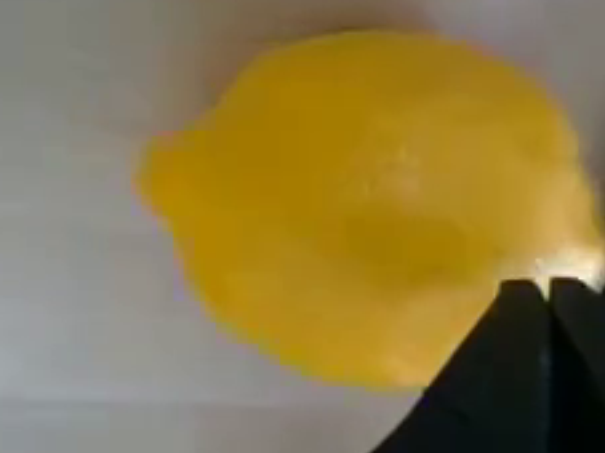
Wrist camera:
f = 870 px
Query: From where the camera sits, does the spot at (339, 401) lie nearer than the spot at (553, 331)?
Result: no
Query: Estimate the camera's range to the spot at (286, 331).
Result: 124 millimetres
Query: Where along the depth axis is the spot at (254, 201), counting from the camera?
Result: 122 millimetres
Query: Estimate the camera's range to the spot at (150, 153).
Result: 137 millimetres
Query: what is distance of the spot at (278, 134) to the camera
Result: 121 millimetres
